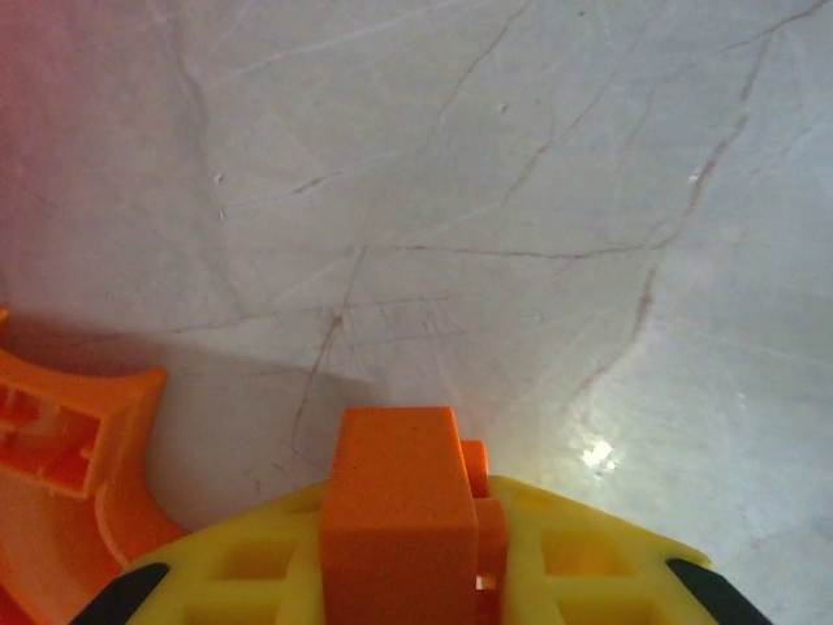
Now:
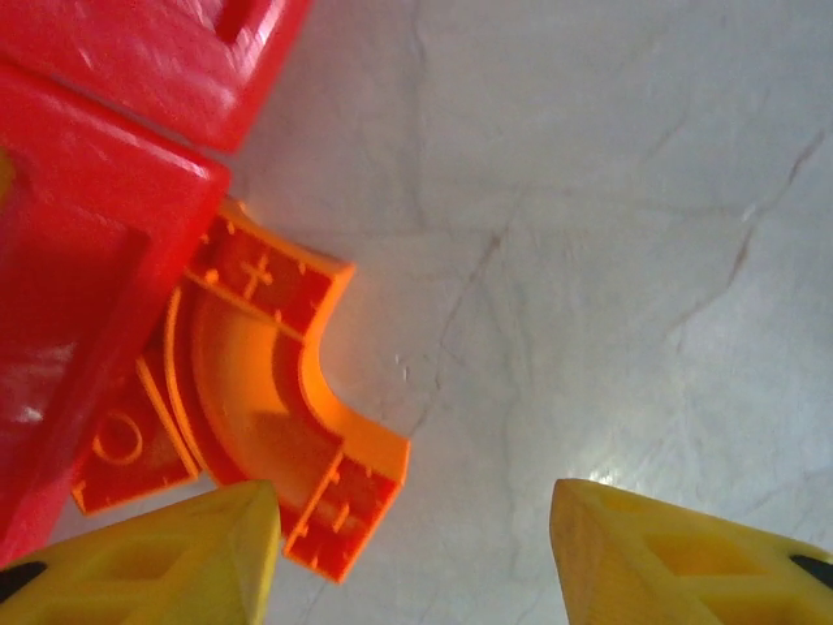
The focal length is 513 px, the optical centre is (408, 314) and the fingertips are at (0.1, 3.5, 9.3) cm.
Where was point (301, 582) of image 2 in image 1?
out of view
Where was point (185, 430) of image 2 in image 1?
out of view
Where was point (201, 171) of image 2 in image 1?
out of view
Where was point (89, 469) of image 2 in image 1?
out of view
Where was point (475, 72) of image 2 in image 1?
[272, 110]
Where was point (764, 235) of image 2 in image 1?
[670, 273]
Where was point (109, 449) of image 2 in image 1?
out of view
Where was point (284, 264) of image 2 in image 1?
[35, 407]
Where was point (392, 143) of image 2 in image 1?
[182, 214]
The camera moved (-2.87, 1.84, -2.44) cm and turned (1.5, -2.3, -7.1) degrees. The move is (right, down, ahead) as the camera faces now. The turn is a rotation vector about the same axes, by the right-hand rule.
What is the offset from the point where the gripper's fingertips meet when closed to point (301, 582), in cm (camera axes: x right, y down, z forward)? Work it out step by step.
Match in image 1: out of view, so can't triangulate
Estimated depth ≈ 13.8 cm
Right of the camera = (x − centre x) × depth ÷ focal length = (301 − 408) × 13.8 ÷ 513 = -2.9 cm
Down from the camera = (y − centre y) × depth ÷ focal length = (582 − 314) × 13.8 ÷ 513 = 7.2 cm
Offset = (right, down, depth) − fingertips = (-2.9, 7.2, 13.8) − (0.1, 3.5, 9.3) = (-3.0, 3.7, 4.5) cm
If I closed now, would that point be between the fingertips? no
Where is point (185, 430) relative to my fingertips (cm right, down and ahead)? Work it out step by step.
Match in image 1: out of view, so can't triangulate
Estimated depth ≈ 11.5 cm
Right of the camera = (x − centre x) × depth ÷ focal length = (185 − 408) × 11.5 ÷ 513 = -5.0 cm
Down from the camera = (y − centre y) × depth ÷ focal length = (430 − 314) × 11.5 ÷ 513 = 2.6 cm
Offset = (right, down, depth) − fingertips = (-5.0, 2.6, 11.5) − (0.1, 3.5, 9.3) = (-5.1, -0.9, 2.2) cm
If I closed now, would that point be between the fingertips? no
